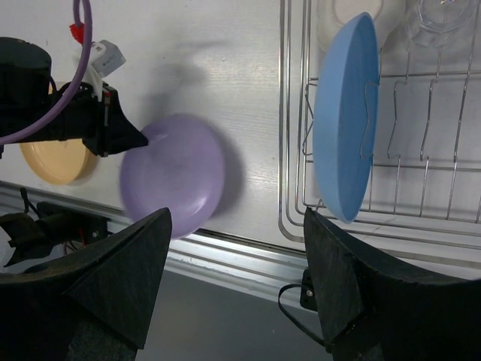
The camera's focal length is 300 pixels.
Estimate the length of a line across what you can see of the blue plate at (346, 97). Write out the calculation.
Actual size ≈ 16.3 cm
Opposite edges: (334, 215), (355, 17)
Apparent size = √((355 - 334)² + (215 - 17)²) = 199 px
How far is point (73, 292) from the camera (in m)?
0.067
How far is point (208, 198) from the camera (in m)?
0.496
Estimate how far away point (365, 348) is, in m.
0.074
